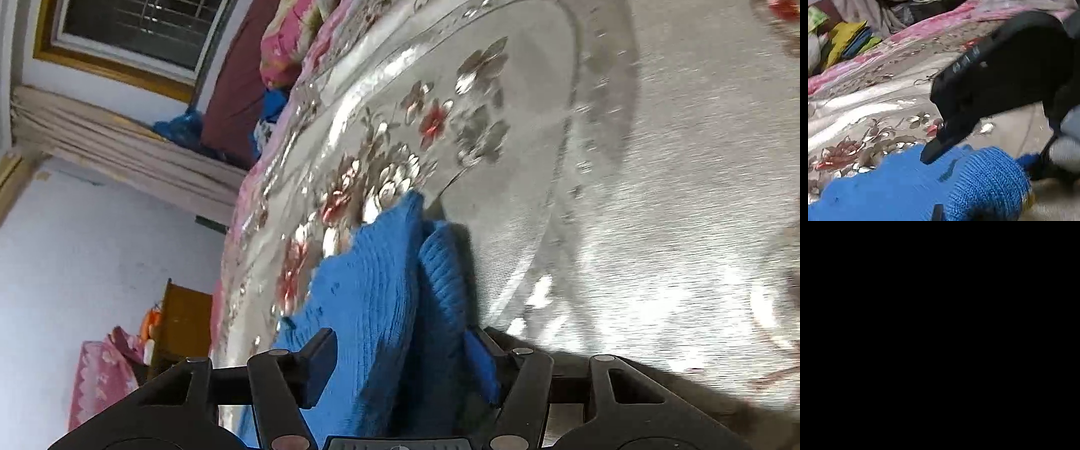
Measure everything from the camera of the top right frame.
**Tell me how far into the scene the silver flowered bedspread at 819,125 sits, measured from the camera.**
55.6 centimeters

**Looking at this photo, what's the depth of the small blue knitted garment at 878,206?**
27.6 centimeters

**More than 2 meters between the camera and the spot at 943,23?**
no

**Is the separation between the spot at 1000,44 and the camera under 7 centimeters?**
no

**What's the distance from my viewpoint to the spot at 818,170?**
41.1 centimeters

